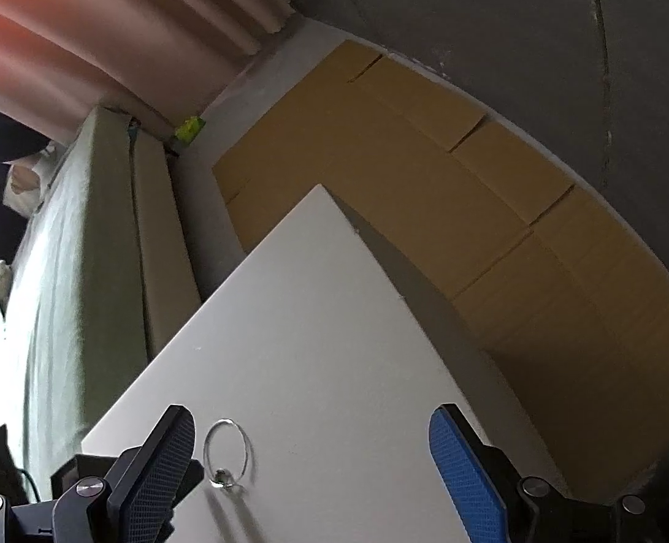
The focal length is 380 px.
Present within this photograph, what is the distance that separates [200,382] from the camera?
0.268 metres

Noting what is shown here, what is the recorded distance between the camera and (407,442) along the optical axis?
166mm

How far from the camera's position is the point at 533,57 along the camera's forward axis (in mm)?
423

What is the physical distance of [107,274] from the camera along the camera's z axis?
0.641m

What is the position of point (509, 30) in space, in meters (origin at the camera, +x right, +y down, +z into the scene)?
(0.253, -0.350, 0.417)

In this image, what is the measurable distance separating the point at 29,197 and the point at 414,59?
167.1cm

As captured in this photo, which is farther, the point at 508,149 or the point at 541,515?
the point at 508,149

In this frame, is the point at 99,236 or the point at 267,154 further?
the point at 267,154

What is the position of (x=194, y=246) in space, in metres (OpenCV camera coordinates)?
(-0.435, -0.086, 1.129)

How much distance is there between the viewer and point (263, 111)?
119.2 cm

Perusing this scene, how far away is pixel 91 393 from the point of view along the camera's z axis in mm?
440

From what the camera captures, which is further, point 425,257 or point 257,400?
point 425,257

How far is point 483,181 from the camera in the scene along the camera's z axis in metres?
0.662

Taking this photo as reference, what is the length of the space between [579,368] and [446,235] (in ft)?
1.083

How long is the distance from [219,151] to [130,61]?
524mm

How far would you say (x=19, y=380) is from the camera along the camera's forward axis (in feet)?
2.209

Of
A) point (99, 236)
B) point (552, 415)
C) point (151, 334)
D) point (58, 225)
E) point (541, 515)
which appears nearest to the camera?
point (541, 515)

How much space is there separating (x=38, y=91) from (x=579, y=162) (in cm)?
167.8

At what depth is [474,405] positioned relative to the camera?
0.162m

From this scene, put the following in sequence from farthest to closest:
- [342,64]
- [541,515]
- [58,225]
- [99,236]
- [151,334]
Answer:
1. [342,64]
2. [58,225]
3. [99,236]
4. [151,334]
5. [541,515]

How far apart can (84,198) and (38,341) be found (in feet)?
1.167

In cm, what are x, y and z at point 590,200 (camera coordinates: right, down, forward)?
(43.9, -13.3, 53.2)

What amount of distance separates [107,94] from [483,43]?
4.415 feet
